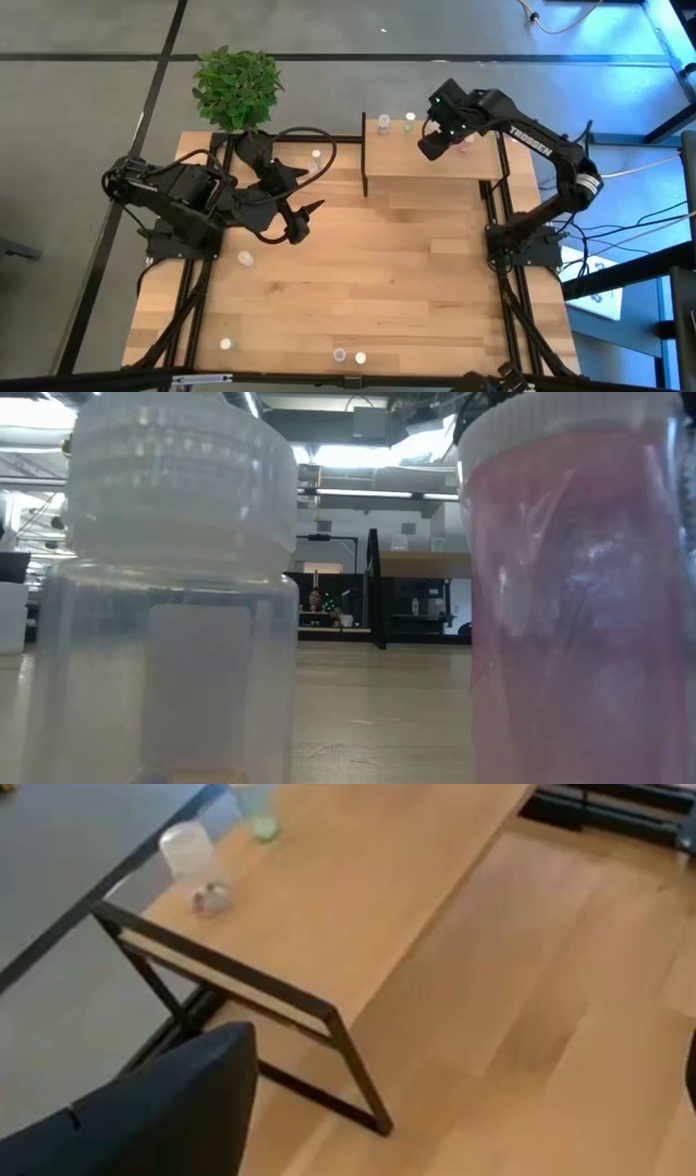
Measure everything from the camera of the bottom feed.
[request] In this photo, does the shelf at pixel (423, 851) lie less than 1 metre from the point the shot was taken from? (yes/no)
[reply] Yes.
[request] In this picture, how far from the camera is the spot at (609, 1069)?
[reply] Approximately 0.538 metres.
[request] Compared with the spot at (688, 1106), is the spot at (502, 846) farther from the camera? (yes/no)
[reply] Yes.
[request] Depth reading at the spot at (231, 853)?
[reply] Approximately 0.553 metres.
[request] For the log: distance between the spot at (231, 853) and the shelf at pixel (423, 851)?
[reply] Approximately 0.151 metres.
